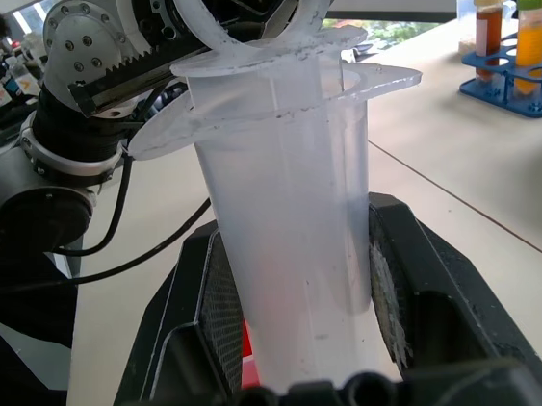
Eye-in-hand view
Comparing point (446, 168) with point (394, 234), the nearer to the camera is point (394, 234).
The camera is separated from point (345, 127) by 0.070 m.
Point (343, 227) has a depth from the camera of 0.078 m.
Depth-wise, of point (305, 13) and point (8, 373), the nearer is point (305, 13).
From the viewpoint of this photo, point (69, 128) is 0.233 m away.
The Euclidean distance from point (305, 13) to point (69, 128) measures 0.209 m.
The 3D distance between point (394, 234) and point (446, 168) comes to 0.369 m.
